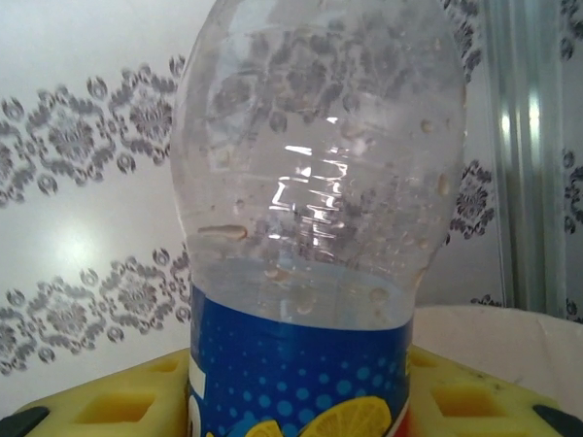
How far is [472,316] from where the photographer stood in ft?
0.848

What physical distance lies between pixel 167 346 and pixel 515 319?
10.71 inches

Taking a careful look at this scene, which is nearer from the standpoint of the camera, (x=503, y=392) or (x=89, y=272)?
(x=503, y=392)

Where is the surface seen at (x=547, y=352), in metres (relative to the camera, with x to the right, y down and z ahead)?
(0.159, 0.084, 0.236)

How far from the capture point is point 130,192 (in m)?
0.293

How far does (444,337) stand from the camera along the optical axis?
270 millimetres

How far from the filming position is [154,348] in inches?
13.05

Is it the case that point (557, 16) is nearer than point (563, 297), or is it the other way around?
point (557, 16)

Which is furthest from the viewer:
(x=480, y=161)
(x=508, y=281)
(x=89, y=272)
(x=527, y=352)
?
(x=508, y=281)

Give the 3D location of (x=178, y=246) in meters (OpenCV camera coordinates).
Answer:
(-0.092, 0.023, 0.310)

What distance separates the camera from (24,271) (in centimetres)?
29.7

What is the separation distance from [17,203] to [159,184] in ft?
0.348

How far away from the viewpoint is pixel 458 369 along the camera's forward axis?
77 mm

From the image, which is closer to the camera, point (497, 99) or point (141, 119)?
point (141, 119)

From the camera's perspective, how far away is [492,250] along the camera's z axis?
0.351 meters

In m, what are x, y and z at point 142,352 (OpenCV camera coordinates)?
(-0.130, 0.117, 0.330)

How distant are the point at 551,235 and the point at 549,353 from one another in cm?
12.2

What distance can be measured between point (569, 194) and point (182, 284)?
0.319 m

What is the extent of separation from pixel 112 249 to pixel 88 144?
0.083 m

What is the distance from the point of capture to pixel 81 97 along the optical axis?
0.887 feet

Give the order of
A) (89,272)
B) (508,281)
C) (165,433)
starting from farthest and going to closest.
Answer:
(508,281) > (89,272) > (165,433)

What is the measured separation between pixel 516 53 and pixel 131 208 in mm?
317

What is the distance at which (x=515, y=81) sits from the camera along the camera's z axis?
29.4cm
